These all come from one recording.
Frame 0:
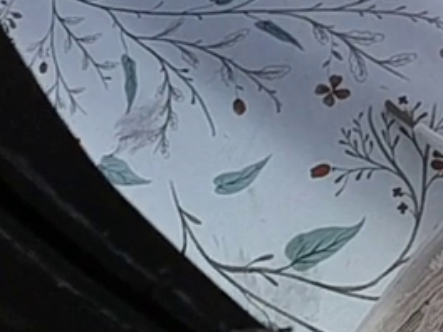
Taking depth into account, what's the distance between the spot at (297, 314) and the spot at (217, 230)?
4.8 centimeters
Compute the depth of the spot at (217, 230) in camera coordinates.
23.2 centimeters
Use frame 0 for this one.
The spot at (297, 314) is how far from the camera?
20.7 centimeters
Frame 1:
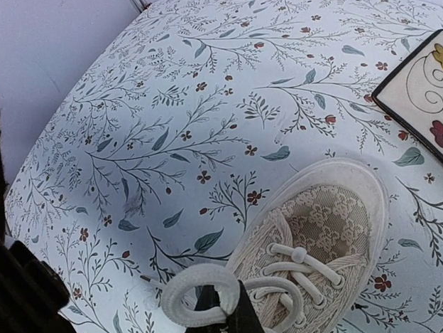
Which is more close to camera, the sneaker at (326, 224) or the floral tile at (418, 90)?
the sneaker
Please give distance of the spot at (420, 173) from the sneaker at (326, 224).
11.4 centimeters
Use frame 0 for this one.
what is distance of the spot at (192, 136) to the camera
25.5 centimeters
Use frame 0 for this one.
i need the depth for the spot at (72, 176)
5.5 centimeters
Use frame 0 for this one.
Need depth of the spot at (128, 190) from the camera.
25.7 centimeters
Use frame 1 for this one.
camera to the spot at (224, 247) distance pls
20.5 centimeters
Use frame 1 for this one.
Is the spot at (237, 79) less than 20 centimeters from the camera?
nope
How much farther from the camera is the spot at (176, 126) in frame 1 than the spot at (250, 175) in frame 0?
5.8 centimeters
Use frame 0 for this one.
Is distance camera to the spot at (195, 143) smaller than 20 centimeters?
nope
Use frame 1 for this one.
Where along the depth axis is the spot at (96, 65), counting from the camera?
50.5 centimeters
